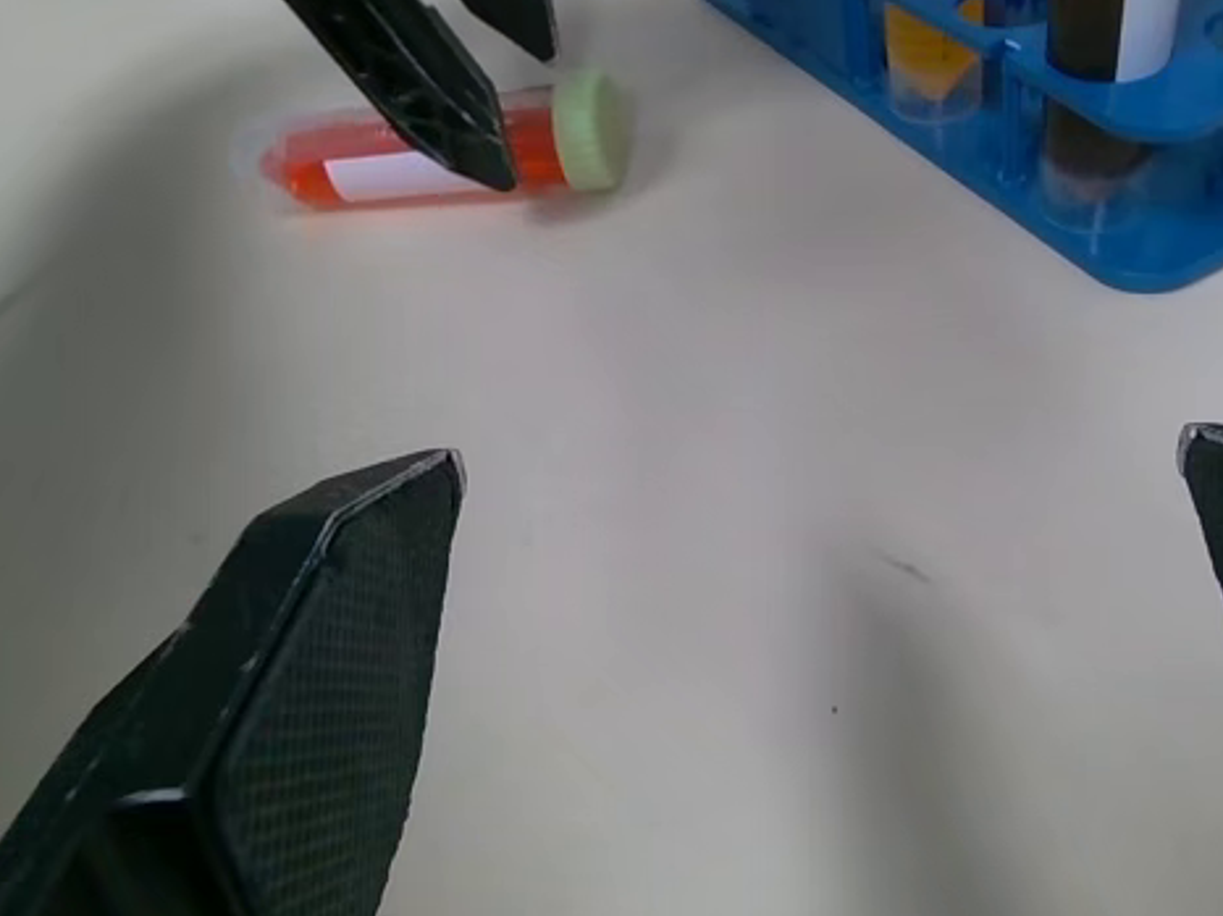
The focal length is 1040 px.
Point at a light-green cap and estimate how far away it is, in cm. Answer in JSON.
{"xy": [589, 116], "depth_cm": 27.3}
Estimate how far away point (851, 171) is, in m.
0.286
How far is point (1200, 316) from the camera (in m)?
0.226
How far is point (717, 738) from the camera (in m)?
0.168
